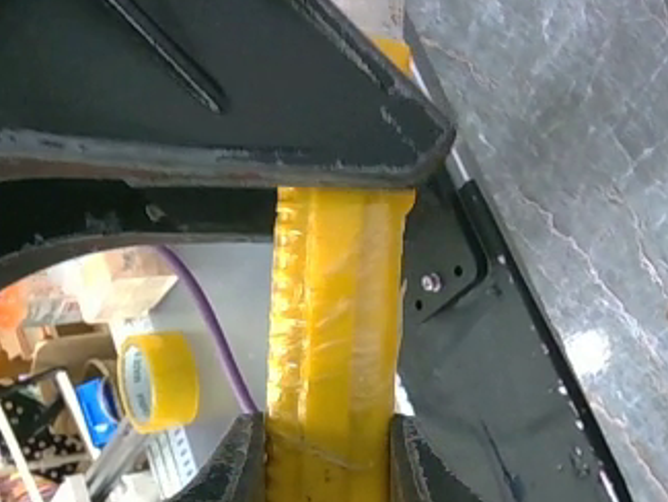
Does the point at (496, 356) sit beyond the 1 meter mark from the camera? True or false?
false
